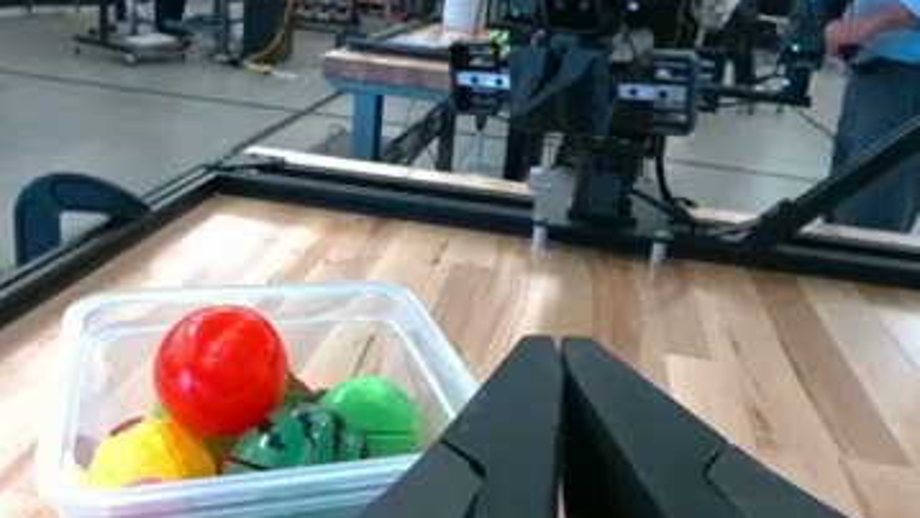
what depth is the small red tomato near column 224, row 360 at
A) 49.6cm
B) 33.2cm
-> B
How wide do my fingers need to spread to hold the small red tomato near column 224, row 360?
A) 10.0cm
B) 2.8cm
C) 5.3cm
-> C
